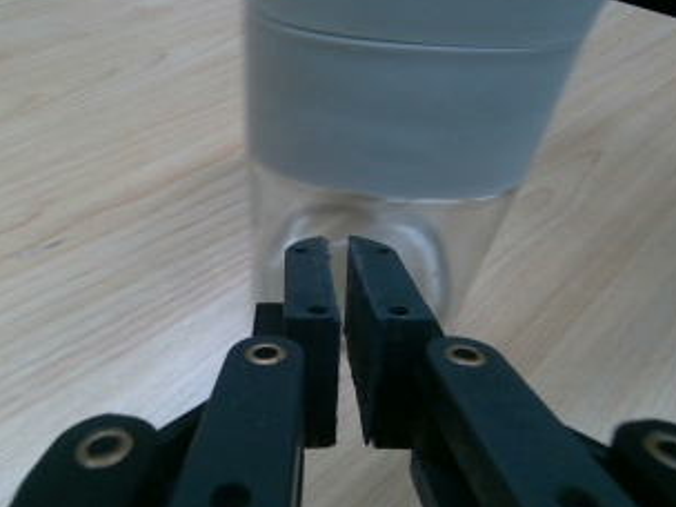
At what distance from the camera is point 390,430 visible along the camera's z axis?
0.287 feet

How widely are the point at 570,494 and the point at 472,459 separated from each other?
1.1 cm

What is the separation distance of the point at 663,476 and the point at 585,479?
0.011 m

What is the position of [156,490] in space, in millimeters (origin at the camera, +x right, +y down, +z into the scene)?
(-22, 29, 56)

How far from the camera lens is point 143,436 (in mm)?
58

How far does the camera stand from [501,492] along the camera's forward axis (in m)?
0.054

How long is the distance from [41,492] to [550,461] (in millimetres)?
56

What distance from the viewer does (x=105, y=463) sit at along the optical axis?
54 millimetres

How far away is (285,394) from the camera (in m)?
0.065

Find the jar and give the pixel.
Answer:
(374, 223)

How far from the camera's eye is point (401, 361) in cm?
8.4

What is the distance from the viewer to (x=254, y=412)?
61 mm

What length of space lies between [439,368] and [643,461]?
0.026 metres

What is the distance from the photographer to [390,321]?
0.082 metres

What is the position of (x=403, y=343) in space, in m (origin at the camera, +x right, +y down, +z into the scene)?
(0.011, 0.015, 0.083)
